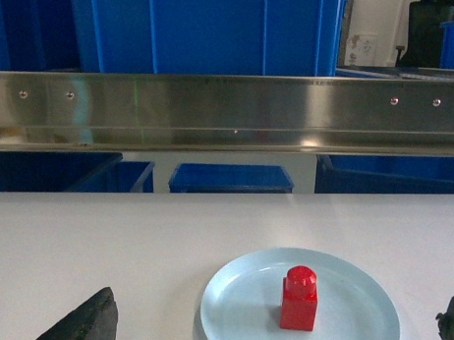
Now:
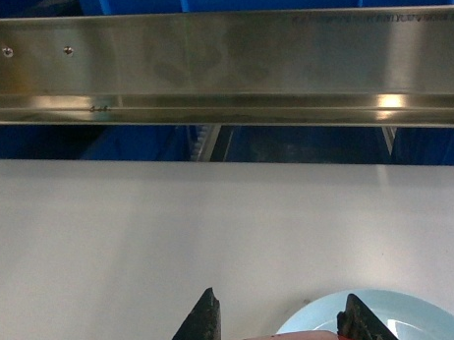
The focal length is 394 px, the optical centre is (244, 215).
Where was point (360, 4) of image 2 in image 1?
[263, 73]
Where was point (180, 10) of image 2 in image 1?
[152, 71]
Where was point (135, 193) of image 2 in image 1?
[103, 210]
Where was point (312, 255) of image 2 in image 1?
[242, 240]
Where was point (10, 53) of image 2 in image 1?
[25, 95]
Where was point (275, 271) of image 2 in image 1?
[216, 250]
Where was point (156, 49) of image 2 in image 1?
[134, 96]
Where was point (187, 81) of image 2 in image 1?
[153, 119]
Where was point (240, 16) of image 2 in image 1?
[191, 77]
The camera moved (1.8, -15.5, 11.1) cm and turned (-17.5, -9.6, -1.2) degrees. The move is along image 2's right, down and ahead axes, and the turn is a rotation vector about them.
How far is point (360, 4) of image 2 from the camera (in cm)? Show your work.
Match in image 1: (263, 73)
Lens distortion: small
With the camera's turn undone = (263, 73) rotated by (17.5, 9.6, 1.2) degrees = (346, -91)
Parallax in y = -91 - 4 = -95 px
Pixels from centre = -91 - 215 = -306 px
Depth = (focal length * move down - pixels from centre * move ahead) / parallax = (394 * (-15.5) - (-306) * 11.1) / (-95) = (-6107 - (-3396.6)) / (-95) = -2710.4 / (-95) = 28.5 cm
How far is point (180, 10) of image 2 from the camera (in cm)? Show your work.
Match in image 1: (152, 71)
Lens distortion: small
With the camera's turn undone = (152, 71) rotated by (17.5, 9.6, 1.2) degrees = (215, -83)
Parallax in y = -83 - 10 = -93 px
Pixels from centre = -83 - 215 = -298 px
Depth = (focal length * move down - pixels from centre * move ahead) / parallax = (394 * (-15.5) - (-298) * 11.1) / (-93) = (-6107 - (-3307.8)) / (-93) = -2799.2 / (-93) = 30.1 cm
